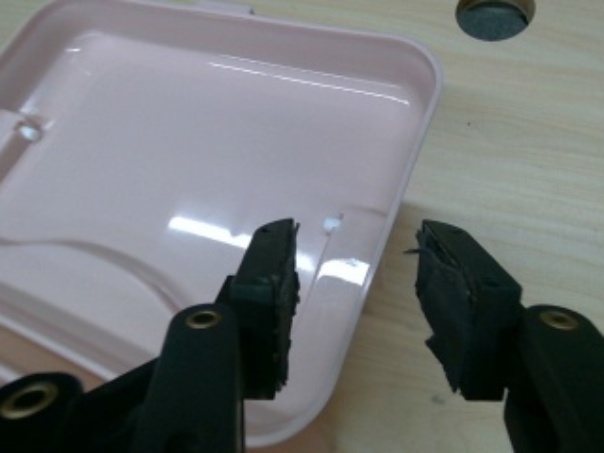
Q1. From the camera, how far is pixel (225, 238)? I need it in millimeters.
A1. 176 millimeters

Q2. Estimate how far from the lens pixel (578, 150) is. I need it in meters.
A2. 0.228 meters

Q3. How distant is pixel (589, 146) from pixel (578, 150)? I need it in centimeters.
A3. 0.6 centimeters

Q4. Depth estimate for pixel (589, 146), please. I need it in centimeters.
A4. 22.7 centimeters

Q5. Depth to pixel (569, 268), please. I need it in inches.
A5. 8.4 inches

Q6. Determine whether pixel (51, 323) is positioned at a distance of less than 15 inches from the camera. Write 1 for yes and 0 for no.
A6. 1

